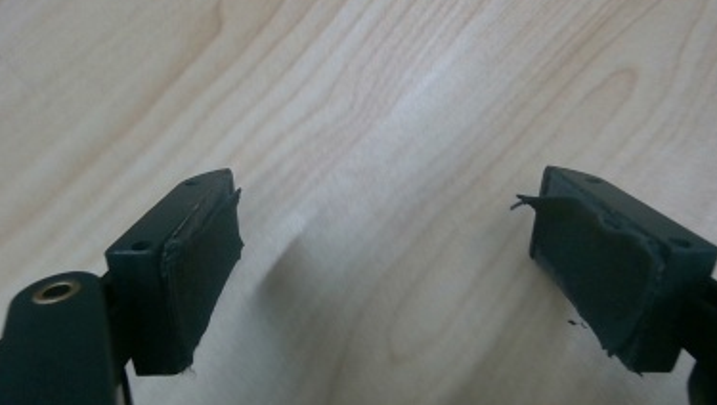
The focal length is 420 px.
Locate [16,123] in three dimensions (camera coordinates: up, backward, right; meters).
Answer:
(0.029, -0.147, -0.124)

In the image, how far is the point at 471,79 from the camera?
12.7 centimetres

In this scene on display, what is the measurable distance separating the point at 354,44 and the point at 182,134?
64mm

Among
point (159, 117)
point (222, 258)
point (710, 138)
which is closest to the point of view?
point (222, 258)

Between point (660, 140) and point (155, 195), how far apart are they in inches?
5.78

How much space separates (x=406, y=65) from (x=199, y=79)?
0.233ft

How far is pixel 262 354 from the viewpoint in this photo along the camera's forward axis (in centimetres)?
10.7

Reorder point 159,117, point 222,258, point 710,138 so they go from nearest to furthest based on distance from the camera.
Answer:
point 222,258, point 710,138, point 159,117

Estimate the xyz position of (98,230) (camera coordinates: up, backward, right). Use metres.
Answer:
(-0.008, -0.126, -0.080)

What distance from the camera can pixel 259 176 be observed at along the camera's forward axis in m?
0.125

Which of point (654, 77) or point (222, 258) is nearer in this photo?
point (222, 258)

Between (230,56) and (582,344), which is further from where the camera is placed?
(230,56)

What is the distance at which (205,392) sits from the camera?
0.105 metres

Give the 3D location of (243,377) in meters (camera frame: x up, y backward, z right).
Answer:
(-0.045, -0.105, -0.029)

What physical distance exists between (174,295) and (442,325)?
0.064 meters

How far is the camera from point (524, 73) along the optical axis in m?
0.125

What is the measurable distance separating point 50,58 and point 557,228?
185 mm

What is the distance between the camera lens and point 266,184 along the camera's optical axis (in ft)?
0.406

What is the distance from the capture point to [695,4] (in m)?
0.127

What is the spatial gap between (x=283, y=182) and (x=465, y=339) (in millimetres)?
66

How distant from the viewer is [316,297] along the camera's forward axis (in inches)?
4.34

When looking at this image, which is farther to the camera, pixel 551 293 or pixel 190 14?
pixel 190 14

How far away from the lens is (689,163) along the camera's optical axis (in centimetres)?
11.0
